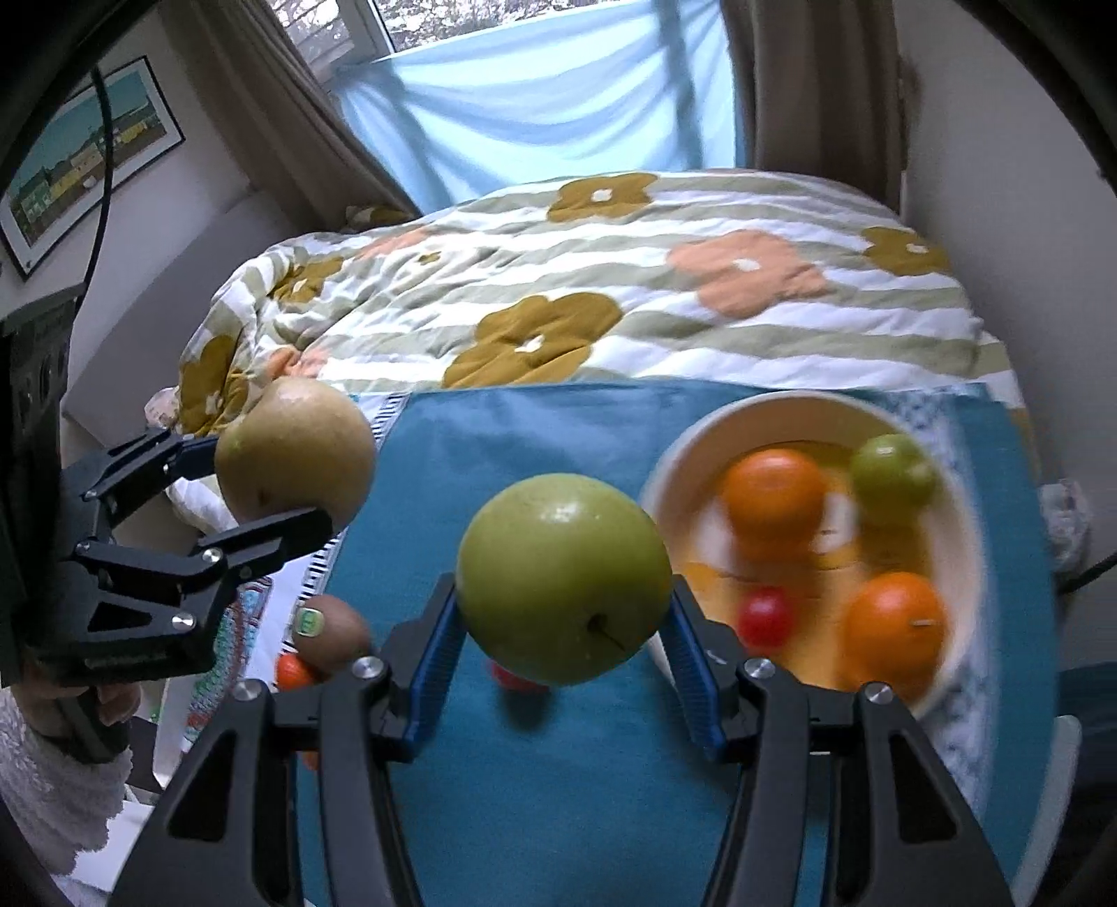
If this image had been mistakenly mirrored left-to-right, on which side of the green apple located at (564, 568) would the red tomato located at (766, 621) appear, right or left? Format: JSON
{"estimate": "left"}
If a fog effect that thickens with distance were added to this image, which of the green apple or the red tomato located at (766, 621) would look more washed out? Format: JSON
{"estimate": "the red tomato"}
Were the red tomato located at (766, 621) swapped with the green apple, would the red tomato located at (766, 621) move toward the right side of the frame? Format: JSON
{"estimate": "no"}
